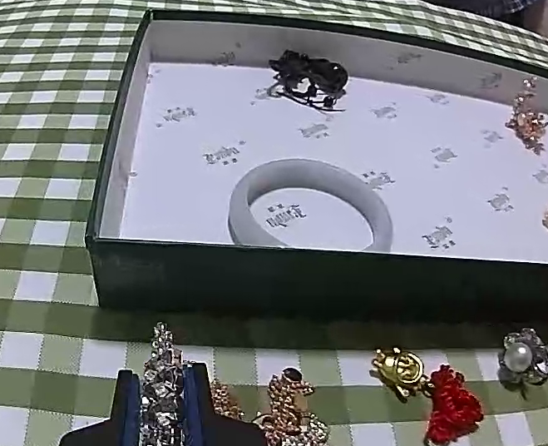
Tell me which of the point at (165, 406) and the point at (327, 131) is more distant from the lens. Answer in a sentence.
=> The more distant is the point at (327, 131).
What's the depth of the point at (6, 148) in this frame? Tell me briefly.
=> About 22.9 centimeters.
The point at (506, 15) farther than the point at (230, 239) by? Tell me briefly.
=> 116.8 centimeters more distance.
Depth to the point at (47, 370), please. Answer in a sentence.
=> I'd estimate 14.7 centimeters.
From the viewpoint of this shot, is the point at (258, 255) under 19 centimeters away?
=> Yep.
